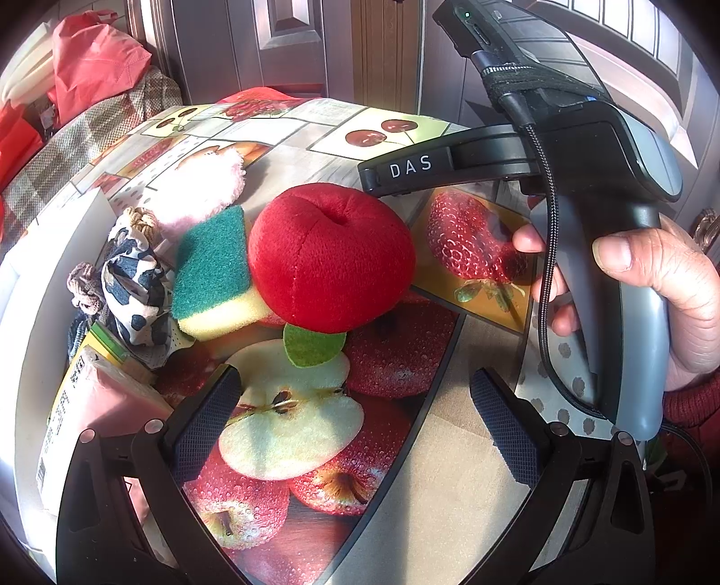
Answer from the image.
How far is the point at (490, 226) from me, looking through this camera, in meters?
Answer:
Approximately 0.165 m
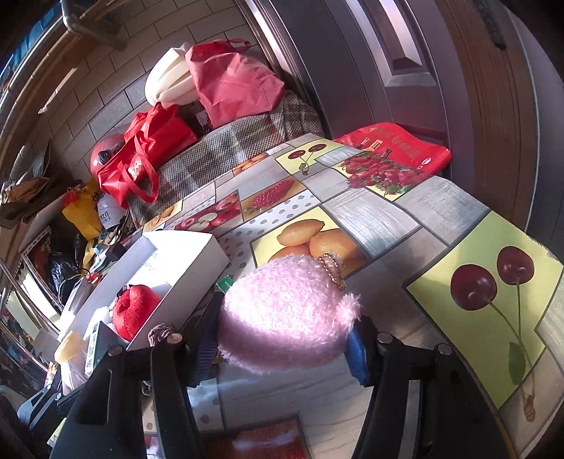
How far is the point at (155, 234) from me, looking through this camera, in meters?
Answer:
Approximately 0.343 m
